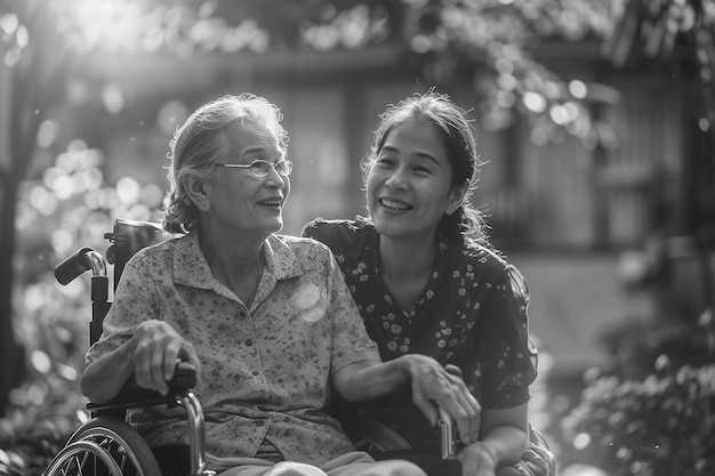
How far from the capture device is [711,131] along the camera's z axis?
6008mm

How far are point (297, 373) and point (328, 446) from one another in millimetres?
208

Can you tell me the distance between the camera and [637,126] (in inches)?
611

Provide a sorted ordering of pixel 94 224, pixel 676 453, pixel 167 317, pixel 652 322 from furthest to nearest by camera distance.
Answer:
pixel 652 322, pixel 94 224, pixel 676 453, pixel 167 317

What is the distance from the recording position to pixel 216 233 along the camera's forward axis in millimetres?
3375

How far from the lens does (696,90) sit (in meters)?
6.27

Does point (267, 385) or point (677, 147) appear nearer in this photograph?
point (267, 385)

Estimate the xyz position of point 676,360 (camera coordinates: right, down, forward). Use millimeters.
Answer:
(1798, 688, 7043)

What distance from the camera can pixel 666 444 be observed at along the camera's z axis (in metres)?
5.54

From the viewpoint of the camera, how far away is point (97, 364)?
2.96 m

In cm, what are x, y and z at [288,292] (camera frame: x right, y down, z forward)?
(-19, 15, 339)

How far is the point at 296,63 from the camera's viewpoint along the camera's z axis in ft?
47.1

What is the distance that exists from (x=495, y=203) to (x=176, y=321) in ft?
39.0

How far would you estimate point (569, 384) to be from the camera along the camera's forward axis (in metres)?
14.0

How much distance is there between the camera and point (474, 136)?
12.2 ft

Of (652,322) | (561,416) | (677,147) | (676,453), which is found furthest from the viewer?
(677,147)

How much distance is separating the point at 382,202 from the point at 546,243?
459 inches

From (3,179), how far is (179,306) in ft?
13.8

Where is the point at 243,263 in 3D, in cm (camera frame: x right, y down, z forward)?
(-31, 7, 338)

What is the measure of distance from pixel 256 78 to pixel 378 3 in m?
6.63

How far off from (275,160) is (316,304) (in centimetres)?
41

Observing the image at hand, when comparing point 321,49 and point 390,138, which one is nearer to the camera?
point 390,138

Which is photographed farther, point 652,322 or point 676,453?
point 652,322
